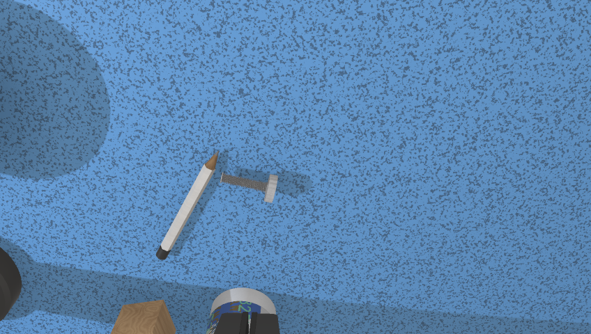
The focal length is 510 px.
1. What is the two-direction offset between the gripper axis and the point at (330, 64)?
3.0 cm right, 0.0 cm up.
2. Along the direction of approach, how far does the pencil lie ahead of the tips?
~21.5 cm.
3. Give the straight-line distance between the point at (219, 136) and the tool tip.
~23.1 cm.
4. In order to align with the pencil, should the arm translate left or right?
Left.
5. Is the gripper's aim off the bolt by no more than 4 cm?
No.
6. I need to know whether the point at (23, 219) is less than 20 cm from the hand's fingertips.
No.
